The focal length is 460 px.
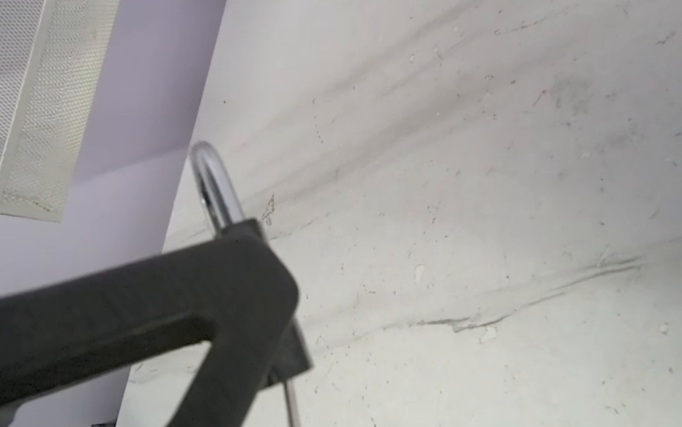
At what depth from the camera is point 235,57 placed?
0.506 metres

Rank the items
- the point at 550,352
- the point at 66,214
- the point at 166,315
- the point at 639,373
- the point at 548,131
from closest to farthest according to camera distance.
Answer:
the point at 166,315
the point at 639,373
the point at 550,352
the point at 548,131
the point at 66,214

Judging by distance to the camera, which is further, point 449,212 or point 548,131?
point 449,212

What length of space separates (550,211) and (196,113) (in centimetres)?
45.2

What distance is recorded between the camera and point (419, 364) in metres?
0.273

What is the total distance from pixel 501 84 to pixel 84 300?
0.267 m

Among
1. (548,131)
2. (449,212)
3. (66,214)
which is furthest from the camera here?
(66,214)

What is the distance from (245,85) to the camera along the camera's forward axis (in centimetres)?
48.0

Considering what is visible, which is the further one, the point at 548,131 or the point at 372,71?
the point at 372,71

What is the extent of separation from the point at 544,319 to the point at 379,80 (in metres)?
0.197

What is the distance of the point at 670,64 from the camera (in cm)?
22.8

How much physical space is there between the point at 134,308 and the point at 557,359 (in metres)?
0.215

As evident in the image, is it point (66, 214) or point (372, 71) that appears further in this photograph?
point (66, 214)

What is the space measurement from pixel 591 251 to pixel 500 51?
0.126 metres

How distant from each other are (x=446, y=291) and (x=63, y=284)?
0.234m

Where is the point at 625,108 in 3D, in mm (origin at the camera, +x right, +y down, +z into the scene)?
(136, -46, 236)

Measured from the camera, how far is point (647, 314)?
0.208 meters

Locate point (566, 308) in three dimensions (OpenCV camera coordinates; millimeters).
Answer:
(109, 44, 229)

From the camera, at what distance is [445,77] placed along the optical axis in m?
0.312

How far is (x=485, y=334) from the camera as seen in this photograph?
252 millimetres

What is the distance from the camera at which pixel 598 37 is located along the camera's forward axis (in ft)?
0.832

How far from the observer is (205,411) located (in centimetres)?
6.6

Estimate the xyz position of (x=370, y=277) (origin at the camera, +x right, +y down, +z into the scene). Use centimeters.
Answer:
(1.9, 4.1, 31.3)
